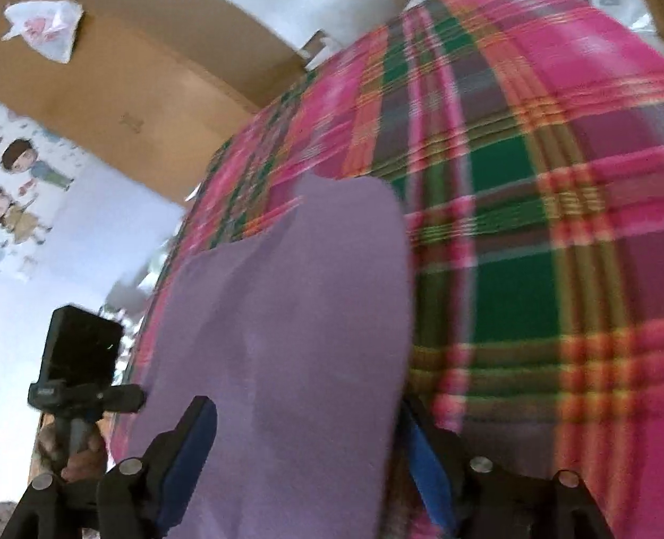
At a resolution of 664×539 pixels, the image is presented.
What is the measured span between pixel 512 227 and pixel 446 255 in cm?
3.3

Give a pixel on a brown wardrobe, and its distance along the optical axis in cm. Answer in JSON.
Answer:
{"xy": [138, 79], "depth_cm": 88.9}

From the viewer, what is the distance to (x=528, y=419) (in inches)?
3.20

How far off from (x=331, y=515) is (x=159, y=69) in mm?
1260

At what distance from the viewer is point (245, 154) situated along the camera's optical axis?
0.536 meters

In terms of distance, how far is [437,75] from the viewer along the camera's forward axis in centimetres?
22.8

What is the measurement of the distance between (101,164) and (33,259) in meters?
0.603

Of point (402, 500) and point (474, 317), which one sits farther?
point (474, 317)

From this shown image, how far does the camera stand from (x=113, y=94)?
3.076 feet

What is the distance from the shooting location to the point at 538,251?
0.108 m

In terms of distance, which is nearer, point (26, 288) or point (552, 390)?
point (552, 390)

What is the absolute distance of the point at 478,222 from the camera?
0.136m

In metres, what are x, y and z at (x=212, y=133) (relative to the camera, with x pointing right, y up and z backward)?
(-0.446, 0.542, -1.131)

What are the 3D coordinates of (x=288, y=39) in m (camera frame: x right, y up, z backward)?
(-0.173, 1.107, -1.259)

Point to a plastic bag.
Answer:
(42,26)

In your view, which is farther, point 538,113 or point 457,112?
point 457,112

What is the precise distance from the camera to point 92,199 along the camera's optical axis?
1265 mm

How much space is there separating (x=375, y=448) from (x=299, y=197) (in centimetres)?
21.1

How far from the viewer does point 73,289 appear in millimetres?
1132
